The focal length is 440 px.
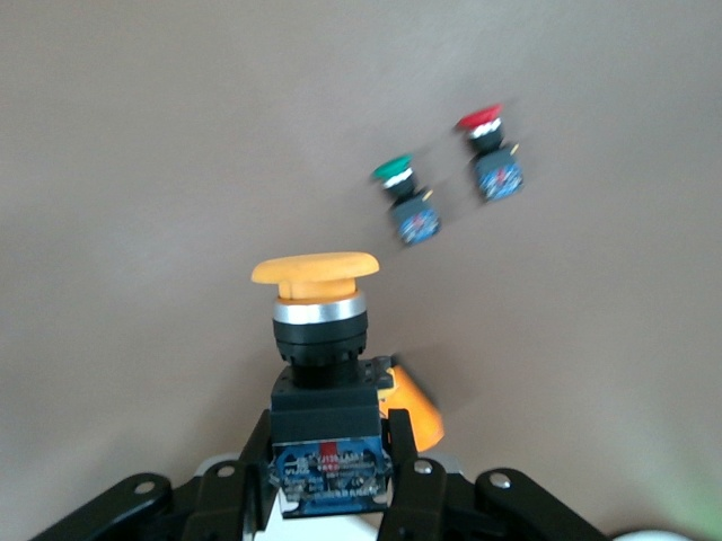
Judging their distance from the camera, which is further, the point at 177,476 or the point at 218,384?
the point at 177,476

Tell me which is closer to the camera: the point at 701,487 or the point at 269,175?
the point at 269,175

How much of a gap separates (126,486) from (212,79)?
39.5 cm

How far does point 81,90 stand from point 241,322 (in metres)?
0.279

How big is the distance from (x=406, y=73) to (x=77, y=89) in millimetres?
320

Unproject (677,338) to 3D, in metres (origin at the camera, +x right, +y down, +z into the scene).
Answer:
(0.329, 0.070, 0.453)

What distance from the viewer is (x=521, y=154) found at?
413mm

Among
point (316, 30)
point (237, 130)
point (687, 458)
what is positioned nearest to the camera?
point (316, 30)

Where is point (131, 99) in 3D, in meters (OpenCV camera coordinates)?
(-0.226, -0.169, 0.422)

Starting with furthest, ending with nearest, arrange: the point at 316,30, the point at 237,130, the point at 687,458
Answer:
the point at 687,458, the point at 237,130, the point at 316,30

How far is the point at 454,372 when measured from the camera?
0.481 metres

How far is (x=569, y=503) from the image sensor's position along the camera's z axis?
519 mm

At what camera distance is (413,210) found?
0.408 m

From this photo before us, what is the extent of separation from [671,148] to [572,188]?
94 mm

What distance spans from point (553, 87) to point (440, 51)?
10.8 cm

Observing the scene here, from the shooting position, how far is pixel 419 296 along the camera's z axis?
45.9cm

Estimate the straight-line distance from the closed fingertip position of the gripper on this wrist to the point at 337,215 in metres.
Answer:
0.301

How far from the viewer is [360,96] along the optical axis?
408 mm

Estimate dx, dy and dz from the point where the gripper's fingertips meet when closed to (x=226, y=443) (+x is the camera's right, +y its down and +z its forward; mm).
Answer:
(-156, 148, 363)

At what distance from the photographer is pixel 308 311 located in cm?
13.4

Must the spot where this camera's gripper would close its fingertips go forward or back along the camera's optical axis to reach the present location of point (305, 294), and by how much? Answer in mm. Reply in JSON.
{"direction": "back", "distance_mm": 26}

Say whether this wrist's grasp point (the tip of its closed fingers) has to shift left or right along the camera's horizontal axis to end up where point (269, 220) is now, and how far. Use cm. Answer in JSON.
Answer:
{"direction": "left", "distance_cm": 8.6}

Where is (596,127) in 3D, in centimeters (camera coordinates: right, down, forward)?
(21.6, -13.4, 40.1)

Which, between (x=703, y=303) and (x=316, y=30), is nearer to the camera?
(x=316, y=30)

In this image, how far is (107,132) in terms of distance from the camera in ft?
1.420

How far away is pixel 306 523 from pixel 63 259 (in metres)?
0.394

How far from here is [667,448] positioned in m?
0.490
